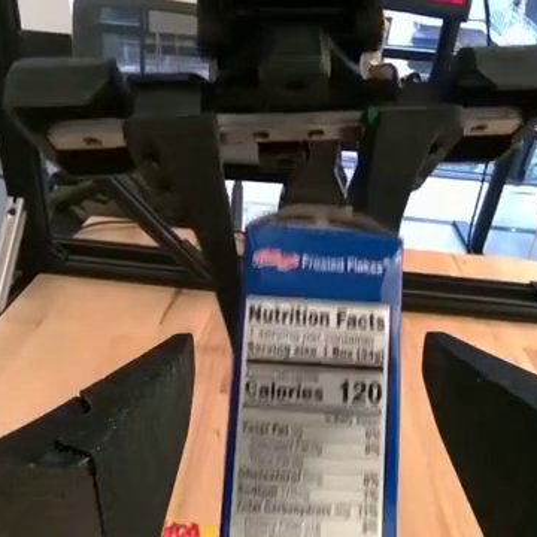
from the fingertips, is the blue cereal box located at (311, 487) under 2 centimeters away No.
